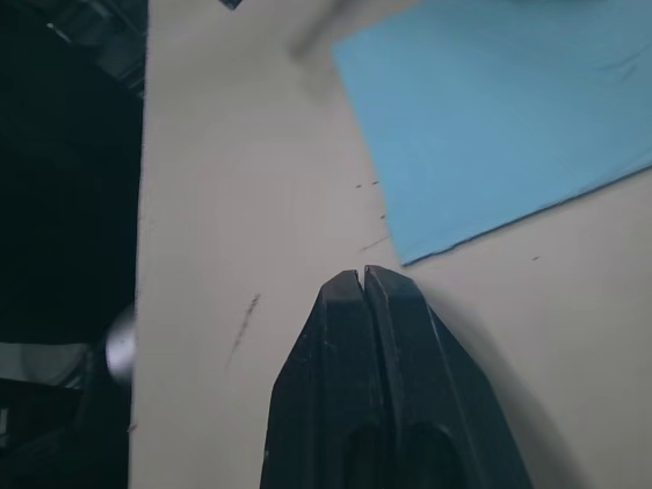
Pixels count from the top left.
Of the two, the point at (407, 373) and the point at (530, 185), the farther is the point at (530, 185).
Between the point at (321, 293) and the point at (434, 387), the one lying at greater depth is the point at (321, 293).
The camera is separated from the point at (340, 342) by 70 mm.
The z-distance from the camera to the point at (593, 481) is 73 mm.
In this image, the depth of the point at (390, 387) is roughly 65 mm.
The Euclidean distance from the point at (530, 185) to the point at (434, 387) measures 53 mm.
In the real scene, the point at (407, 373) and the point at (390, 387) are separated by 3 mm, point to point.
